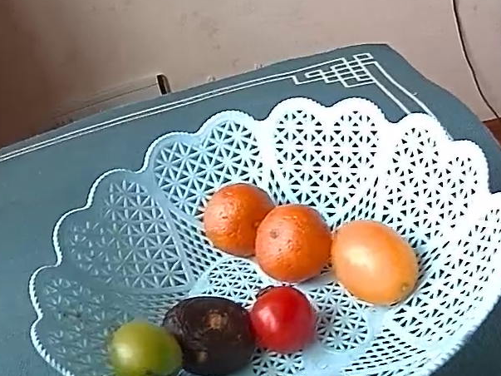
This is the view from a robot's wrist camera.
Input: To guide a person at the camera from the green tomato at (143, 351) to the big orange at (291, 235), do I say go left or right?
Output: right
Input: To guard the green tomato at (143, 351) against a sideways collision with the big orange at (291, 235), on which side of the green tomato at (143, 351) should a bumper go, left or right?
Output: right
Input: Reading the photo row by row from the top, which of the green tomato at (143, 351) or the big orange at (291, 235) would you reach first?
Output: the big orange
